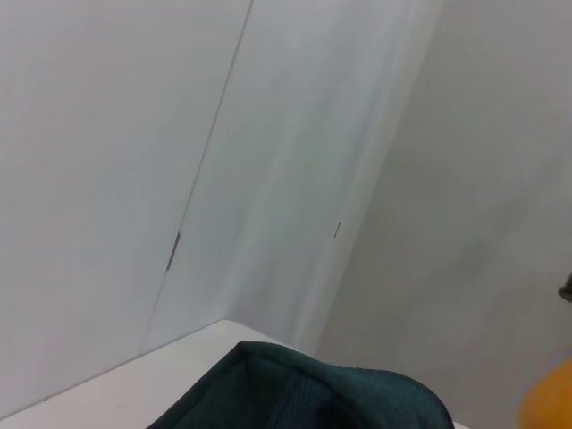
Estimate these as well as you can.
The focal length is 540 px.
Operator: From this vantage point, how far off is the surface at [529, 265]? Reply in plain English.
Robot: In this image, the depth of the surface at [529, 265] is roughly 1.46m.
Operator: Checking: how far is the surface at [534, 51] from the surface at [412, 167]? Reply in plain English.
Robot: The real-world distance between the surface at [534, 51] and the surface at [412, 167] is approximately 0.42m.
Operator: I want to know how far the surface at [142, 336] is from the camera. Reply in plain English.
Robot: The camera's distance to the surface at [142, 336] comes out to 0.58m.
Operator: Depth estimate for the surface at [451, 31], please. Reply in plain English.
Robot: As far as I can tell, the surface at [451, 31] is 1.47m from the camera.
